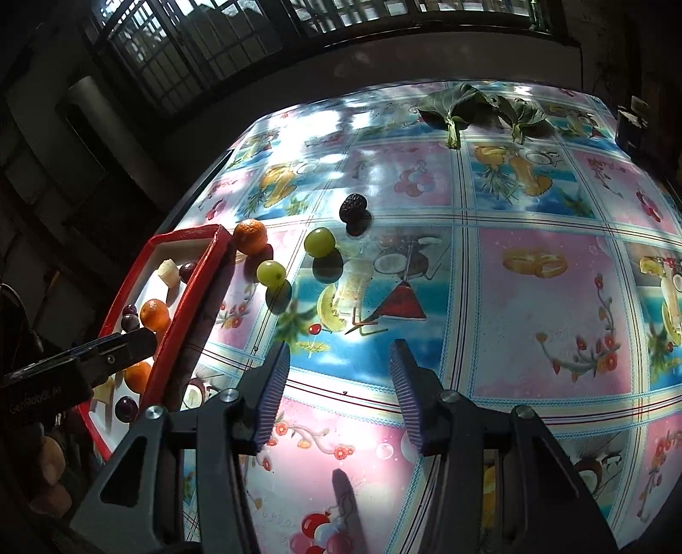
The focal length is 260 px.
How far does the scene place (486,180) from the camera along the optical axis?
0.207 m

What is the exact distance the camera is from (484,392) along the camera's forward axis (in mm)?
122

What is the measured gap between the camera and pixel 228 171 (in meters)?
0.445

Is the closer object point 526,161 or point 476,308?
point 476,308

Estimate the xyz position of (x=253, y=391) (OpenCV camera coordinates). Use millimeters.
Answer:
(-29, 38, 82)

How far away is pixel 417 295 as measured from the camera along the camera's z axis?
172mm

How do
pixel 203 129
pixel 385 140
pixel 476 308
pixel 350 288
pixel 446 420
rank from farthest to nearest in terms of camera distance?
pixel 203 129 → pixel 385 140 → pixel 350 288 → pixel 476 308 → pixel 446 420

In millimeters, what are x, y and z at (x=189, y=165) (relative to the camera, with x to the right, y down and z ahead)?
(-1083, -843, 1568)

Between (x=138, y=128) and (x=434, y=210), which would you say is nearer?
(x=434, y=210)

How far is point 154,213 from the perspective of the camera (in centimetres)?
149.2

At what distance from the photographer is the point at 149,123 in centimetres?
133.6

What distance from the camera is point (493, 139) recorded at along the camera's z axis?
0.791 ft

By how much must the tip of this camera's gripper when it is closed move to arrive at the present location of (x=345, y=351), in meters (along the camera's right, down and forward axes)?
(0.004, 0.010, 0.039)

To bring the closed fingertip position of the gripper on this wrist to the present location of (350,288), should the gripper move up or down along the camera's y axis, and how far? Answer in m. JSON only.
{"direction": "up", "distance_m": 0.031}

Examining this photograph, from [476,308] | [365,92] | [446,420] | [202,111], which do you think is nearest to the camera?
[446,420]

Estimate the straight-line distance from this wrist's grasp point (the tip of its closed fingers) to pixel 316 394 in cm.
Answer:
4.8

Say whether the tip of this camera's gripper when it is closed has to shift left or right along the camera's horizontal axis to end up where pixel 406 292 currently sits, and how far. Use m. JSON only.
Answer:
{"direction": "right", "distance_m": 0.046}

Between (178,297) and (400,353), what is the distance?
269 mm

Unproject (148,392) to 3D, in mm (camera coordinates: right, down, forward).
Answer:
(-165, 97, 169)

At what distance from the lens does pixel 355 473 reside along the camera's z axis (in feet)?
0.394

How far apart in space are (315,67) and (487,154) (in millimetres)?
1140

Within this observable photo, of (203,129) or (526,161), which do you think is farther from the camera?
(203,129)

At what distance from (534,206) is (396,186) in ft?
0.442

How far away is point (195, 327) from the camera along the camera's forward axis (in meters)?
0.233

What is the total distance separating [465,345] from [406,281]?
62 millimetres

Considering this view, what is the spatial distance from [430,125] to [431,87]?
140 millimetres

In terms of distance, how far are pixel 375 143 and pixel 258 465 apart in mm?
362
